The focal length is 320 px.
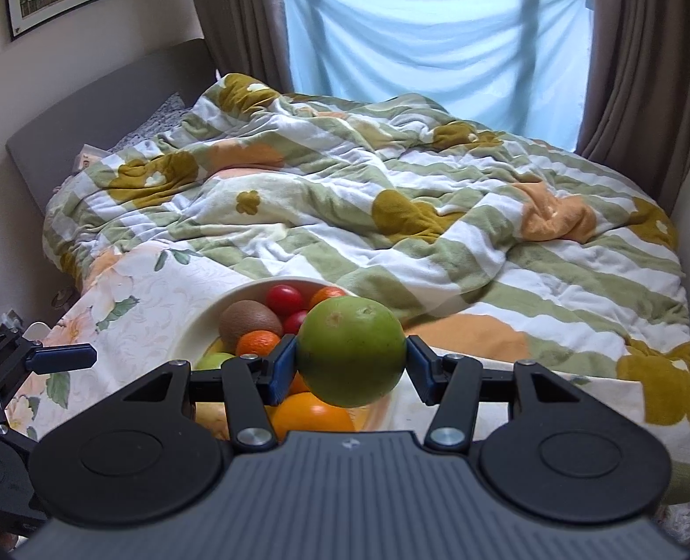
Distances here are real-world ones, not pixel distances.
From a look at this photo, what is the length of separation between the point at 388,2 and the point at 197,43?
3.075 feet

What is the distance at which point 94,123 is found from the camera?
0.91 m

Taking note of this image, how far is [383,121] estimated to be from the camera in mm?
983

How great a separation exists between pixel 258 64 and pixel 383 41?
57.4 cm

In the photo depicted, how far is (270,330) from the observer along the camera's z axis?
0.26 metres

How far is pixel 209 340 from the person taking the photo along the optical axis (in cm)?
28.8

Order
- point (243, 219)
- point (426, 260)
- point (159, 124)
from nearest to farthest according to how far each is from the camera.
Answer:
1. point (426, 260)
2. point (243, 219)
3. point (159, 124)

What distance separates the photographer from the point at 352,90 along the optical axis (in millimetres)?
1329

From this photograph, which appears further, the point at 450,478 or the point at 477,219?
the point at 477,219

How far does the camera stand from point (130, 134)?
1049 millimetres

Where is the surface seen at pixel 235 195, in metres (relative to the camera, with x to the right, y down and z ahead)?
(-0.261, -0.200, 0.735)

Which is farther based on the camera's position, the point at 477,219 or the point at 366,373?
the point at 477,219

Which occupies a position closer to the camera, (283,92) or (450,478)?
(450,478)

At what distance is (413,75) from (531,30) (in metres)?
0.55

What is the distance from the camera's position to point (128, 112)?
103.2cm

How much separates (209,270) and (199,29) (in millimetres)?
1602

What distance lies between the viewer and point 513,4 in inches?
29.26

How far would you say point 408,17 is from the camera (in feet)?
3.20

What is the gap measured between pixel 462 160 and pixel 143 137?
115.7 cm

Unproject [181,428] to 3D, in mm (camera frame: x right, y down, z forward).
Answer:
(-34, 31, 57)

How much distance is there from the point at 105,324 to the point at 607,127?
1.39 metres

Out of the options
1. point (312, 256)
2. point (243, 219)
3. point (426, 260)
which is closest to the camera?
point (426, 260)

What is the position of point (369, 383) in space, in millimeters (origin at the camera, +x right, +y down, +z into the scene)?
(9, 39, 120)
